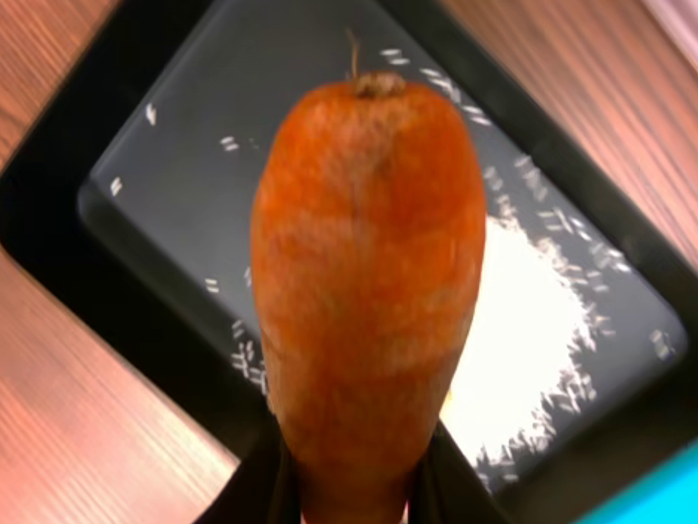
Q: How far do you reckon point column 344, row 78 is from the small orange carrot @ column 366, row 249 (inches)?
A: Straight line: 6.3 in.
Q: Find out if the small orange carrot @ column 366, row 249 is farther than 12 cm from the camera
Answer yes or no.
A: No
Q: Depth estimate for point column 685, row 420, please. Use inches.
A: Maybe 7.5 in.
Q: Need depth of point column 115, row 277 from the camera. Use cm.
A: Approximately 23.3 cm.
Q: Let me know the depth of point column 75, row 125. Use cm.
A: I'd estimate 20.6 cm.
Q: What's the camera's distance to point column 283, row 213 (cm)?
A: Close to 6.2 cm.
